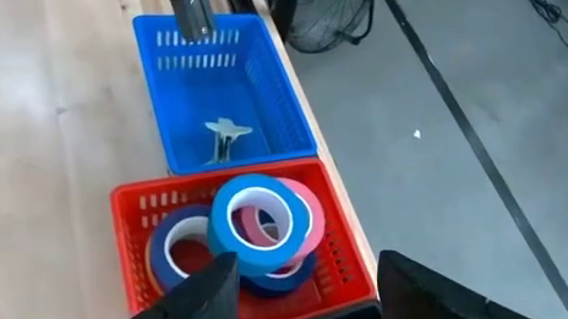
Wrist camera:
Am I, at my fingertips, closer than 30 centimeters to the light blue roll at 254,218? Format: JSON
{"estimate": true}

